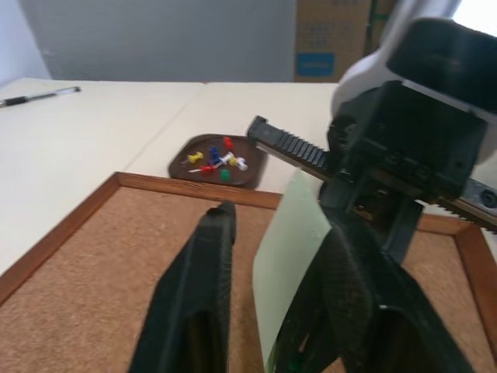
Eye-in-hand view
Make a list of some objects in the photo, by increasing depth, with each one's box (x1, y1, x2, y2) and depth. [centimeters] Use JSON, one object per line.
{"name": "cork board", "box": [0, 174, 497, 372], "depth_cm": 18.1}
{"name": "push pin", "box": [220, 169, 230, 182], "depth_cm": 27.9}
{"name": "push pin", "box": [237, 158, 248, 171], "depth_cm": 28.9}
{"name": "push pin", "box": [215, 152, 234, 168], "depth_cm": 29.8}
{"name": "brown tray", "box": [169, 134, 267, 189], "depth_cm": 30.1}
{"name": "push pin", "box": [181, 152, 203, 165], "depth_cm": 30.3}
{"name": "push pin", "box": [210, 147, 219, 162], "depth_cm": 30.6}
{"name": "push pin", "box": [224, 137, 233, 151], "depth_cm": 32.5}
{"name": "pen", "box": [0, 86, 81, 108], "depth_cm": 51.1}

